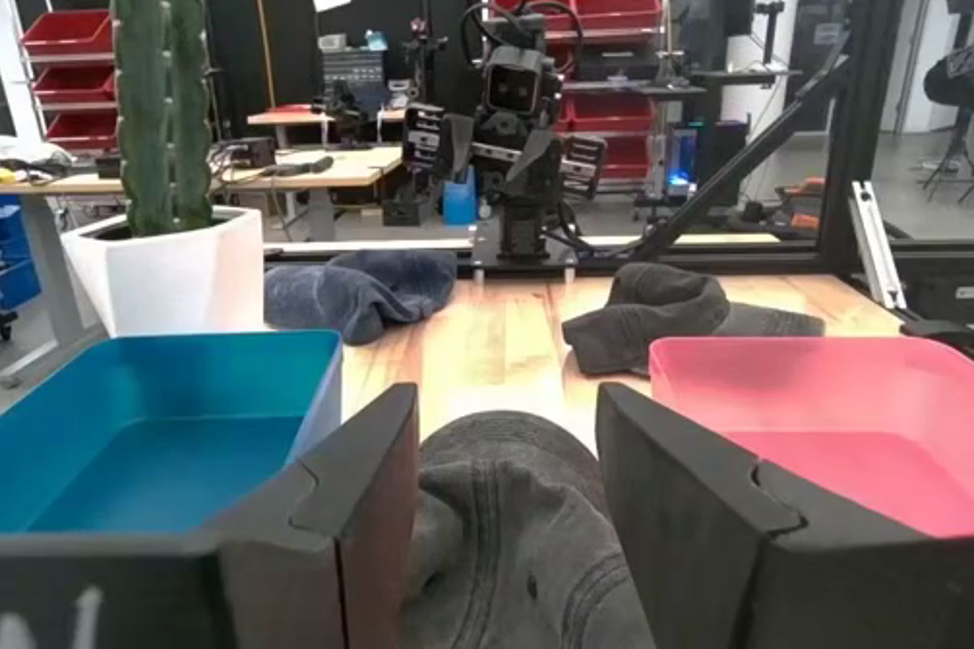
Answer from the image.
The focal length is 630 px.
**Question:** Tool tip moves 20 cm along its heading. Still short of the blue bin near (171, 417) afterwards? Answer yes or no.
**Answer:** Yes

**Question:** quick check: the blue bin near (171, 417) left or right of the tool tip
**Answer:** Left, judging by the image.

